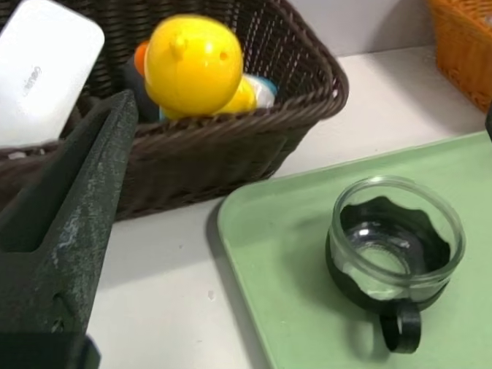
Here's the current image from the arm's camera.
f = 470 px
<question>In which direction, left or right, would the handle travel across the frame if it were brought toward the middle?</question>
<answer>Left.</answer>
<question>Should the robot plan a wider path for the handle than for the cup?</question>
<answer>No.</answer>
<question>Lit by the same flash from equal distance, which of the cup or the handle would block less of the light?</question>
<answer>The handle.</answer>
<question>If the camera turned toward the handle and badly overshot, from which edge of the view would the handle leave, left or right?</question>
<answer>Left.</answer>
